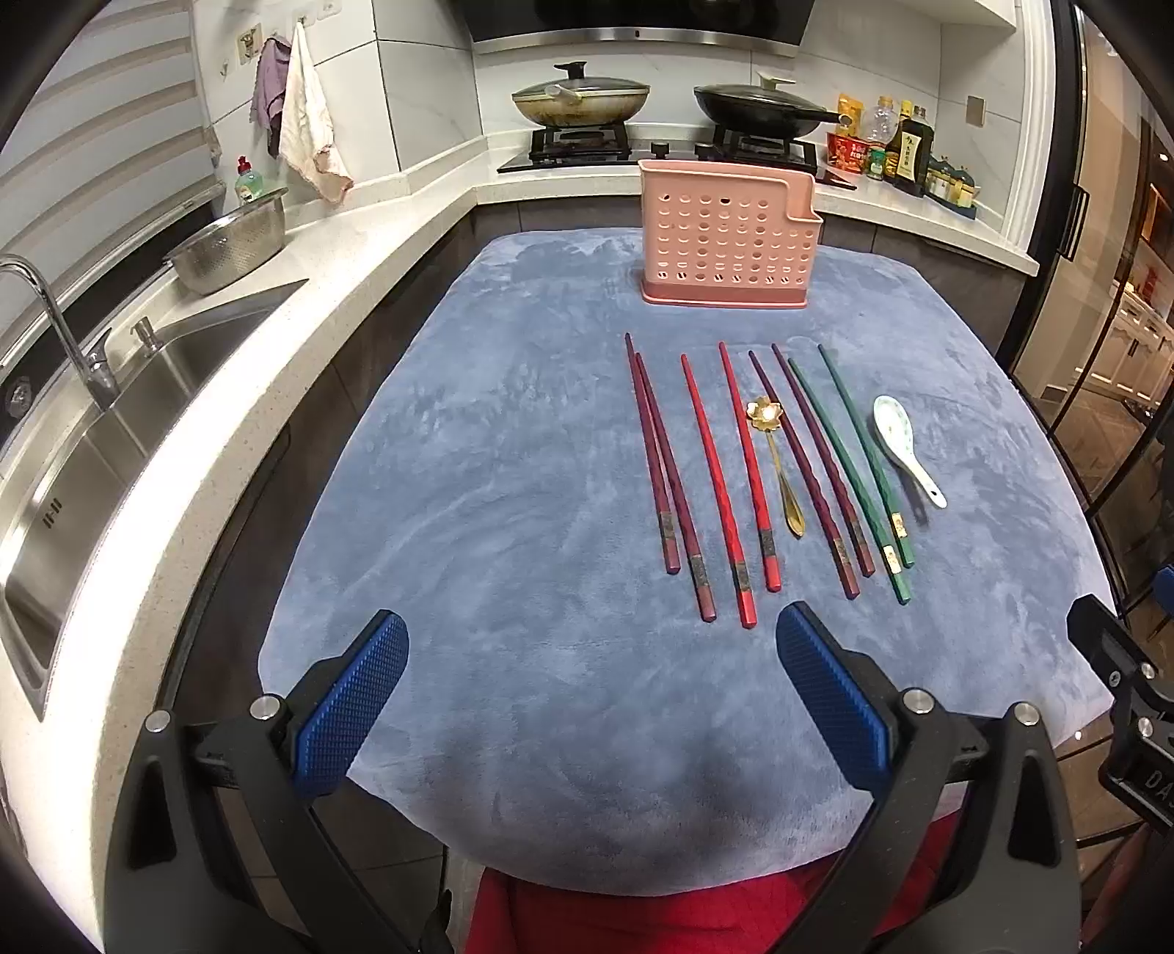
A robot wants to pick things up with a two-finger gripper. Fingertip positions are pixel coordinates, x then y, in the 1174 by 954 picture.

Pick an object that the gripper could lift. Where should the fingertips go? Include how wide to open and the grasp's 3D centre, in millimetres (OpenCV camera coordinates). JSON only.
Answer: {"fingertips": [[880, 470], [932, 462]], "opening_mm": 59, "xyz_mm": [243, -7, 281]}

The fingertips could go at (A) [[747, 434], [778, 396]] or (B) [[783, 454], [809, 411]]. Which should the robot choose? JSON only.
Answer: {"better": "A", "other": "misses"}

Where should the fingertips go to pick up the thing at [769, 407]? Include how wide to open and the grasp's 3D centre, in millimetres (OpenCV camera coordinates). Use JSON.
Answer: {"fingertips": [[737, 403], [792, 426]], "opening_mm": 47, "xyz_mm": [135, -47, 325]}

